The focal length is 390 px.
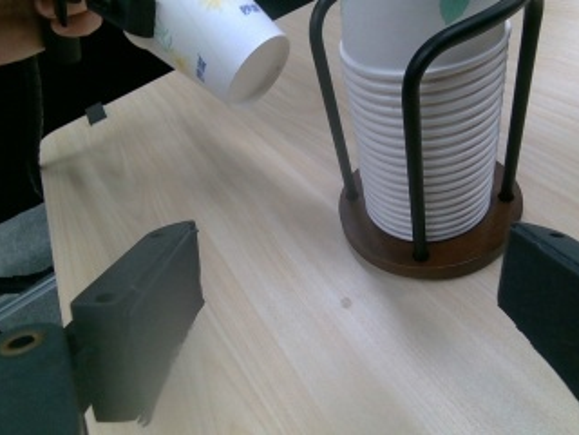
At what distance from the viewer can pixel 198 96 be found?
43.2 cm

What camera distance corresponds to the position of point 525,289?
3.23 inches

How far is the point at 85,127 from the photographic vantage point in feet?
1.490

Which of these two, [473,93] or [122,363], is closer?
[122,363]

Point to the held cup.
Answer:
[219,44]

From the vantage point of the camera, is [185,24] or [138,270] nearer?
[138,270]

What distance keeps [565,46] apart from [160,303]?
15.26 inches

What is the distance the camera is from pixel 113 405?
71 millimetres

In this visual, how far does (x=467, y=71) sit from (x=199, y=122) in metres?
0.295

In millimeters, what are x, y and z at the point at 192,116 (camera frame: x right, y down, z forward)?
(-97, -102, 405)

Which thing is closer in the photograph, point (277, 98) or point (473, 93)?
point (473, 93)

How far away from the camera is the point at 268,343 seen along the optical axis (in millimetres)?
213

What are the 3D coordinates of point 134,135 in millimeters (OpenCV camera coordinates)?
(-157, -84, 411)

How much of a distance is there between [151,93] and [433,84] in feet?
1.315

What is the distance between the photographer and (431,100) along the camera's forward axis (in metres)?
0.153

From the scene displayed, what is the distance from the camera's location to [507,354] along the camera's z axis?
6.85 inches

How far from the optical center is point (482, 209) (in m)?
0.206

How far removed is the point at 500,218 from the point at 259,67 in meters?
0.160
